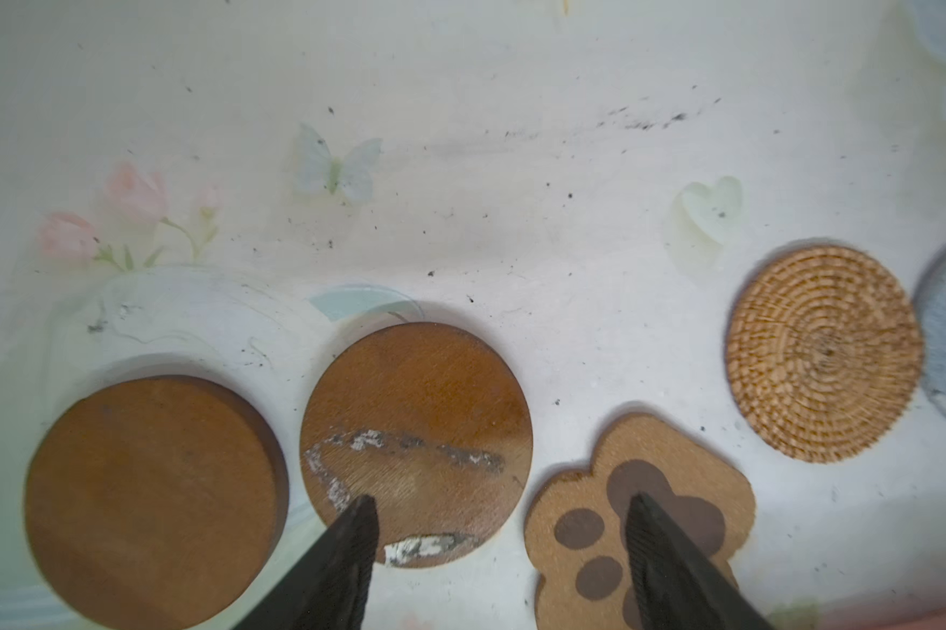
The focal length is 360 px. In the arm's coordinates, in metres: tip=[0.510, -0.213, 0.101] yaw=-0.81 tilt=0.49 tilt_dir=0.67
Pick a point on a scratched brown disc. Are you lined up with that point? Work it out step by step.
Scratched brown disc: at (413, 441)
Going straight down, the gripper lands at: (492, 429)
Error right in the image ~ -0.037 m
Error up in the image ~ -0.004 m
Image right, in the arm's axes = (cos(yaw), sin(yaw)) = (cos(-0.81), sin(-0.81)) = (0.689, -0.724)
Image up, in the arm's axes = (-sin(yaw), cos(yaw)) = (0.724, 0.689)
Move = error right * image right + error up * image up = -0.037 * (0.689, -0.724) + (-0.004) * (0.724, 0.689) = (-0.028, 0.024) m
Target = tip + move = (0.510, -0.213) + (-0.028, 0.024) = (0.482, -0.189) m
Length of the move = sqrt((-0.028)**2 + 0.024**2) = 0.037 m
Lined up (within 0.02 m)? 0.037 >= 0.02, so no
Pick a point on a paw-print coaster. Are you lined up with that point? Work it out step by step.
Paw-print coaster: at (693, 470)
Going straight down, the gripper lands at: (492, 429)
Error right in the image ~ 0.102 m
Error up in the image ~ -0.024 m
Image right, in the arm's axes = (cos(yaw), sin(yaw)) = (cos(-0.81), sin(-0.81)) = (0.689, -0.724)
Image up, in the arm's axes = (-sin(yaw), cos(yaw)) = (0.724, 0.689)
Move = error right * image right + error up * image up = 0.102 * (0.689, -0.724) + (-0.024) * (0.724, 0.689) = (0.053, -0.090) m
Target = tip + move = (0.510, -0.213) + (0.053, -0.090) = (0.563, -0.303) m
Length of the move = sqrt(0.053**2 + (-0.090)**2) = 0.104 m
Lined up (within 0.02 m)? 0.104 >= 0.02, so no
